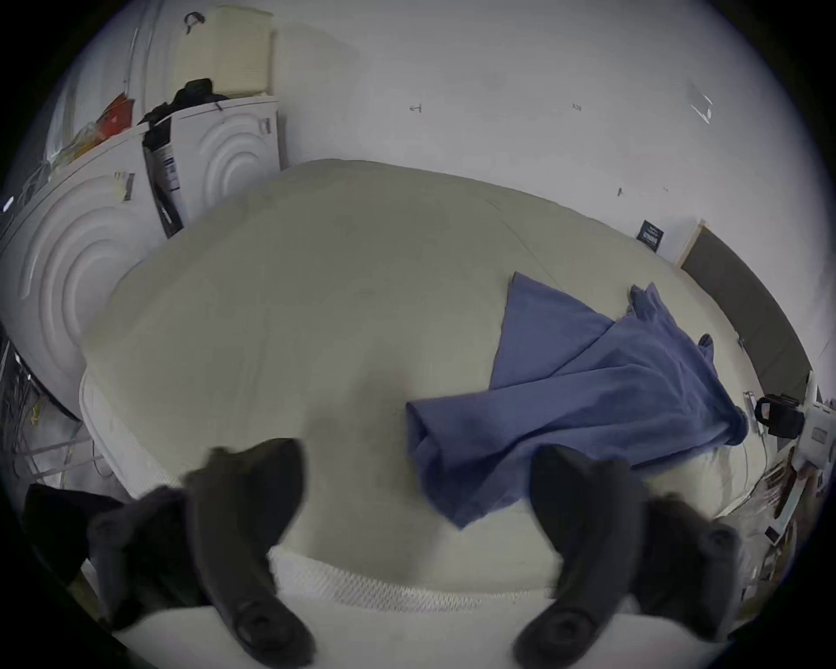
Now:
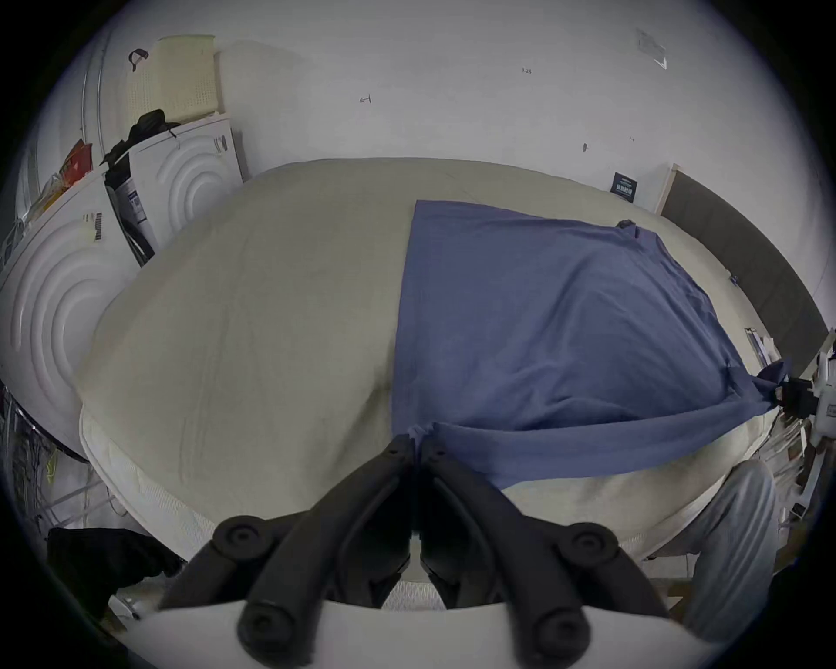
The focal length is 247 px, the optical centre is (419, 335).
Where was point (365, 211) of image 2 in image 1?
[412, 231]
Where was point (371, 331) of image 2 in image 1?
[422, 364]
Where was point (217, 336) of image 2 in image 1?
[257, 339]
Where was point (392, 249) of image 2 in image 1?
[441, 280]
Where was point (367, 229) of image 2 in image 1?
[415, 252]
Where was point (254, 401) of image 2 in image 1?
[299, 417]
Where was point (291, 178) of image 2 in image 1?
[332, 176]
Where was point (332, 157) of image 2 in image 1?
[374, 160]
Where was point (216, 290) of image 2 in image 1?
[254, 286]
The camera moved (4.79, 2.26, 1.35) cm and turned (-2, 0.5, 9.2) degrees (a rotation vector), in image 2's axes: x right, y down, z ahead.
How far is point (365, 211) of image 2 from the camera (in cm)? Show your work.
Match in image 1: (412, 231)
Lens distortion: too large to triangulate
Depth by eye ≈ 39.3 cm
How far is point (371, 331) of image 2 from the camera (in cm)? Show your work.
Match in image 1: (422, 364)
Lens distortion: small
Without the rotation = (422, 364) rotated by (2, -0.5, -9.2) degrees = (424, 355)
Disparity in x = 424 - 371 = 53 px
Pixels from centre = 424 - 419 = 5 px
Depth = (focal length × move right - pixels from centre × move ahead) / disparity = (247 × 4.79 - 5 × 1.35) / 53 = (1183.13 - 6.75) / 53 = 1176.38 / 53 = 22.2 cm
